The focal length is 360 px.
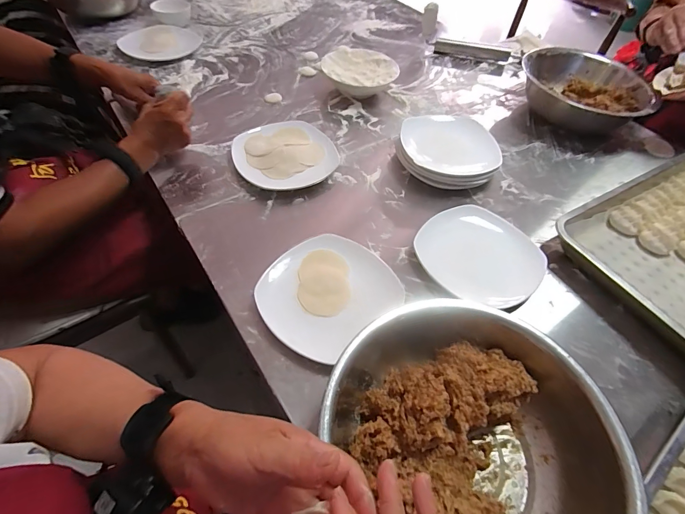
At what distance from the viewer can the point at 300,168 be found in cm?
63.8

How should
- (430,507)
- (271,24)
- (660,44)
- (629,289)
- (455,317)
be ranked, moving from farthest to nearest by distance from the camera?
1. (271,24)
2. (660,44)
3. (629,289)
4. (455,317)
5. (430,507)

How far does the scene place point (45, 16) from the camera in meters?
1.06

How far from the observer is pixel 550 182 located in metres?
0.68

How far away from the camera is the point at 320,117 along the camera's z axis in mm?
755

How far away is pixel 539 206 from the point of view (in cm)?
63.9

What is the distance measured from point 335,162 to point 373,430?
1.514ft

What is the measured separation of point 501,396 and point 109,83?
773 mm

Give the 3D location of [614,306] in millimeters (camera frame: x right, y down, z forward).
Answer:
(390, 71, 514)

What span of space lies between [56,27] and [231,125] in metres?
0.88

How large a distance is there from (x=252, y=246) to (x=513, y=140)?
58.6cm

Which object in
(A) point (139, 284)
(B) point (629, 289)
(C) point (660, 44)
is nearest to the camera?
(B) point (629, 289)

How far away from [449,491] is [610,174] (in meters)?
0.67

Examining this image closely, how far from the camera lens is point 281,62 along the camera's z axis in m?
0.89

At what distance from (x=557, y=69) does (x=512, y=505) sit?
0.91 meters

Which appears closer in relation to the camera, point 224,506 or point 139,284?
point 224,506

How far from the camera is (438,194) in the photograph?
0.63m

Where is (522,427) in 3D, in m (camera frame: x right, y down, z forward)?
(0.202, 0.191, 0.402)

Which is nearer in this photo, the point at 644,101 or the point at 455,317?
the point at 455,317

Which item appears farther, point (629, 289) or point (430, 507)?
point (629, 289)

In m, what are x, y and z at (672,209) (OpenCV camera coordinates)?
(0.562, -0.081, 0.610)

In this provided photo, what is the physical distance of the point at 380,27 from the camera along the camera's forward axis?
1.06m

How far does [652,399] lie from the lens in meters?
0.44
